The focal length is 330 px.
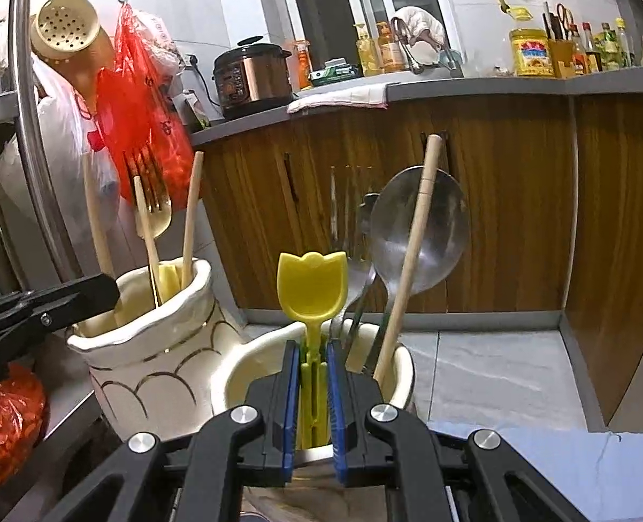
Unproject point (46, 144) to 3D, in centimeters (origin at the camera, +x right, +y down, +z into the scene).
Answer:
(-45.8, -20.3, 38.2)

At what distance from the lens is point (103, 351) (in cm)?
10.4

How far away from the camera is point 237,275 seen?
1.234 meters

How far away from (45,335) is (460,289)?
1.020 metres

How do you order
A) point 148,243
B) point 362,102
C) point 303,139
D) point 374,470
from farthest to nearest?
point 303,139
point 362,102
point 148,243
point 374,470

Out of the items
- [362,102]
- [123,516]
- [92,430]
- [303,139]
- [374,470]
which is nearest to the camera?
[123,516]

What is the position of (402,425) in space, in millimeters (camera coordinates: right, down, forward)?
(21, 41, 73)

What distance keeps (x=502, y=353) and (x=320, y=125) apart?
34.71 inches

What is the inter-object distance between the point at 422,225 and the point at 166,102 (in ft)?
3.061

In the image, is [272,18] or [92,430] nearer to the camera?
[92,430]

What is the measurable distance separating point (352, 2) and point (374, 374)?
5.646 feet

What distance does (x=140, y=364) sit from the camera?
0.113 meters

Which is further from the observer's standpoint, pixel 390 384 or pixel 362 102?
pixel 362 102

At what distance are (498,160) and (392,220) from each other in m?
0.811

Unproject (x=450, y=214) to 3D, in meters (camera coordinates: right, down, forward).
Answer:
(0.051, -0.019, 0.122)

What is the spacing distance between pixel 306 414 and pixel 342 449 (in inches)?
1.53

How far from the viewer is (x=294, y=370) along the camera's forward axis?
0.333ft

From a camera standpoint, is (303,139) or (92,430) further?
(303,139)

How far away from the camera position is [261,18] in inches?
45.21

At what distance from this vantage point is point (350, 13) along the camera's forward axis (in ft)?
4.146

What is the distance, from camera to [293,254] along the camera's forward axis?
1.099 metres

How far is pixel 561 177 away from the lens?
0.703m

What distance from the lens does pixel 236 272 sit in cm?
122.9
